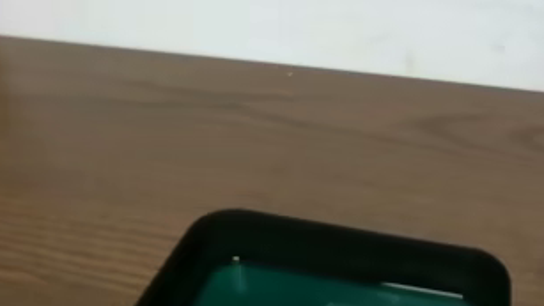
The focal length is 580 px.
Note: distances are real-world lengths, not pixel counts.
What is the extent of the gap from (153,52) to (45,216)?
294mm

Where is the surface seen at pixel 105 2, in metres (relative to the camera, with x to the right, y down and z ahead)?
(-0.175, -0.161, 0.670)

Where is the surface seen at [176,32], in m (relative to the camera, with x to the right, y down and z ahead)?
(-0.100, -0.130, 0.661)

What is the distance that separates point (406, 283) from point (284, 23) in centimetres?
35.5

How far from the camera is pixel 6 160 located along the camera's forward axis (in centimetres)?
50.8

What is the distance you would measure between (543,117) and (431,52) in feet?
0.431

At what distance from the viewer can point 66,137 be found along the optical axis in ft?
1.751

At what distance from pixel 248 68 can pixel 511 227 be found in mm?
347

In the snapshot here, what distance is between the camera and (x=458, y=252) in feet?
1.038

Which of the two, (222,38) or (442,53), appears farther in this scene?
(222,38)

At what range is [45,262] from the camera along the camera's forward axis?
1.306ft

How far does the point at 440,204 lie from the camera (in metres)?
0.419

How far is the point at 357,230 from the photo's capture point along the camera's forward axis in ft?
1.112

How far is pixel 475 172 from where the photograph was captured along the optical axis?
0.452m

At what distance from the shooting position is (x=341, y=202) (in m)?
0.430

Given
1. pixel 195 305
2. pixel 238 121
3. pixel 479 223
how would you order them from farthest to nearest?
pixel 238 121
pixel 479 223
pixel 195 305

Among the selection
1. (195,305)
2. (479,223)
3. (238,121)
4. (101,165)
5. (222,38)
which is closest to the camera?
(195,305)

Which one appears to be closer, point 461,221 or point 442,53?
point 461,221

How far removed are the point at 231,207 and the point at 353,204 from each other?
9.0cm

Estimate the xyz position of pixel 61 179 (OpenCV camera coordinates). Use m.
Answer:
(-0.160, 0.022, 0.478)

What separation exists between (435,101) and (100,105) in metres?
0.321

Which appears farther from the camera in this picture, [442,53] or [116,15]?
[116,15]

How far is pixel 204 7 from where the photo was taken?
2.080 feet
